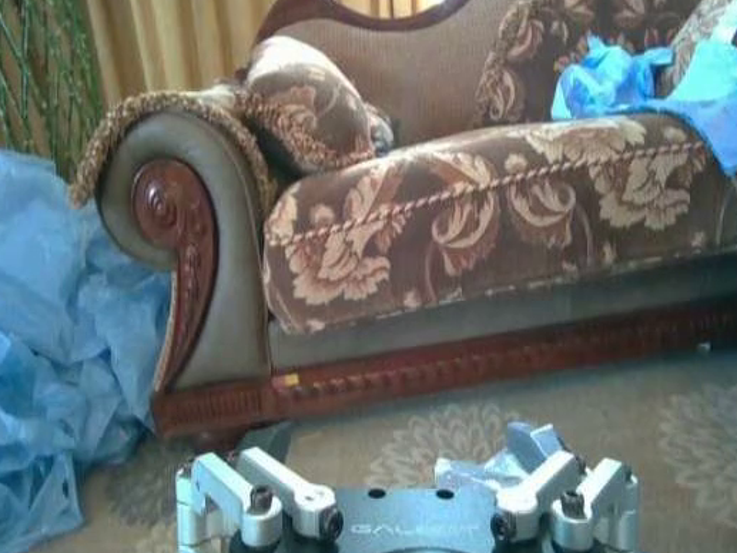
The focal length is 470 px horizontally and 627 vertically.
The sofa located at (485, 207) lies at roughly 0.896m from the camera.
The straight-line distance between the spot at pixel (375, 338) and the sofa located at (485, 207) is 0.316m.
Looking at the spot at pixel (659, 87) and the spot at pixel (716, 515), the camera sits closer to the spot at pixel (716, 515).
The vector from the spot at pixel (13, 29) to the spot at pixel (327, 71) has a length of 1.229m.
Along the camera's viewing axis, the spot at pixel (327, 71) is 1.093m out.
